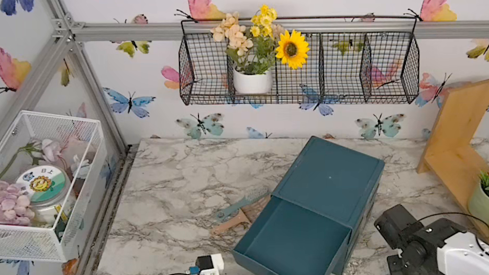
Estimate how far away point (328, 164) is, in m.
0.89
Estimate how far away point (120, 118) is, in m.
1.18
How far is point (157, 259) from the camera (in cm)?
98.5
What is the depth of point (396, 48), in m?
0.97
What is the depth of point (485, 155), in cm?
120.4
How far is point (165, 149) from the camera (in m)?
1.23
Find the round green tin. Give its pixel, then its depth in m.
(47, 185), 0.666 m
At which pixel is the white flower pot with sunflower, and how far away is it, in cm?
(260, 42), 87.5 cm
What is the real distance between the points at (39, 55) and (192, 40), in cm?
33.5
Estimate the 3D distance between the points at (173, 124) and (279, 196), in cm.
55.0
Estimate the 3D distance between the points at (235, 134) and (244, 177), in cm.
17.7
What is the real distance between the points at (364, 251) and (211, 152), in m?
0.55
